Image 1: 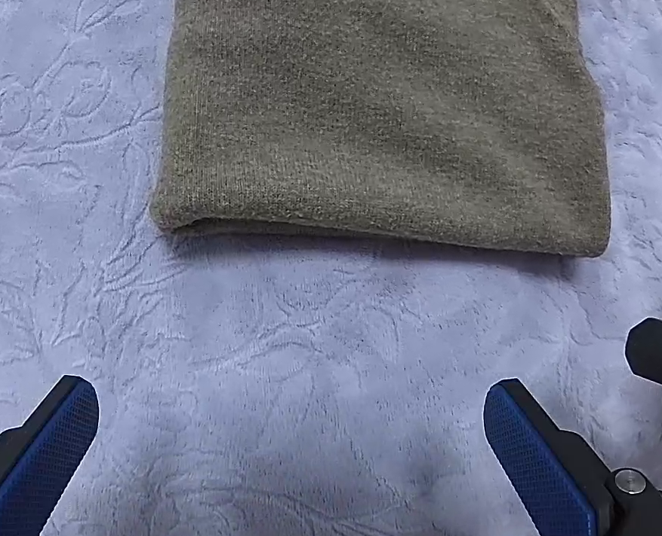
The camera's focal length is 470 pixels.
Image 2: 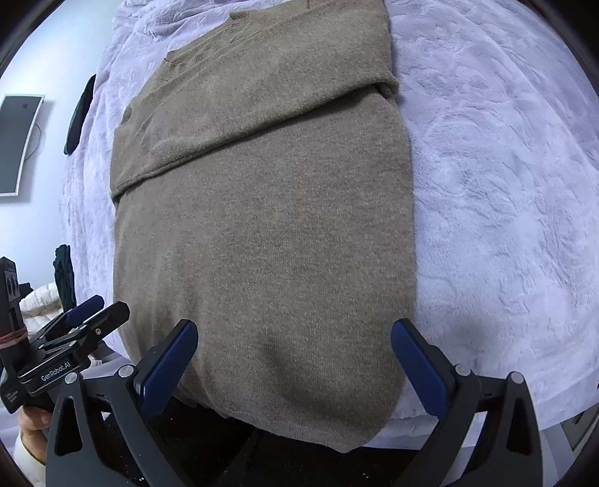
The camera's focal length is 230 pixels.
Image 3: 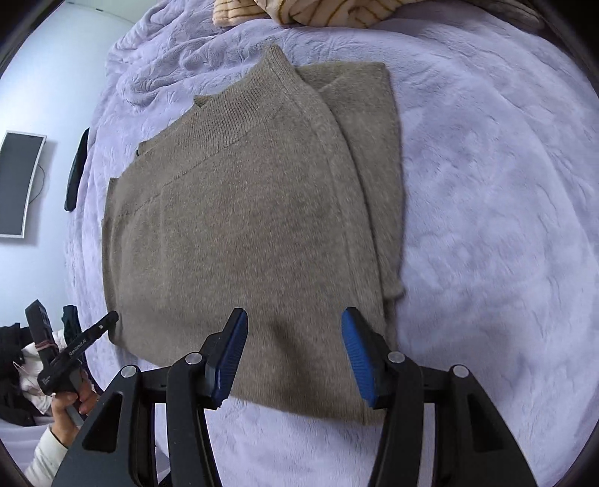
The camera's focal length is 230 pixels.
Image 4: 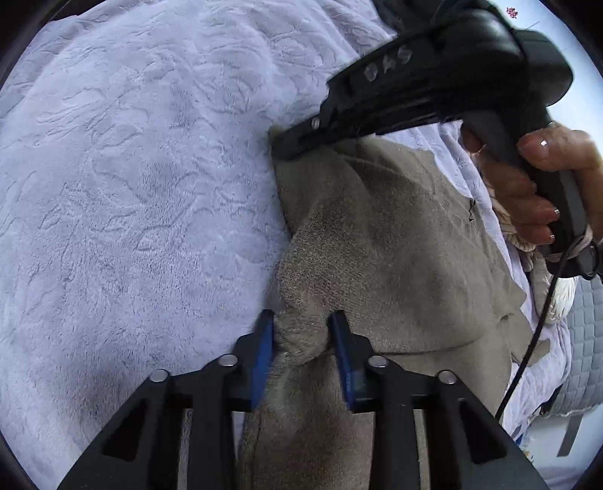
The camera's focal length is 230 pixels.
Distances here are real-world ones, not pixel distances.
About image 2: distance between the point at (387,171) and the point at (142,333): 305mm
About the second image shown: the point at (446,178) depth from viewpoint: 112mm
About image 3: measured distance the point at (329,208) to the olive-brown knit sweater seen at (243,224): 58mm
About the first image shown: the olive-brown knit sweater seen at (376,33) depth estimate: 171mm
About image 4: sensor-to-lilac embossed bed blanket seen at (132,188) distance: 87mm
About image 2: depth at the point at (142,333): 229mm
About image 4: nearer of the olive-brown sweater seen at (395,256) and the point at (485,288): the olive-brown sweater seen at (395,256)
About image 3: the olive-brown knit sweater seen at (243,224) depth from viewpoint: 148mm
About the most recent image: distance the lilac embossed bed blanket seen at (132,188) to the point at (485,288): 365mm
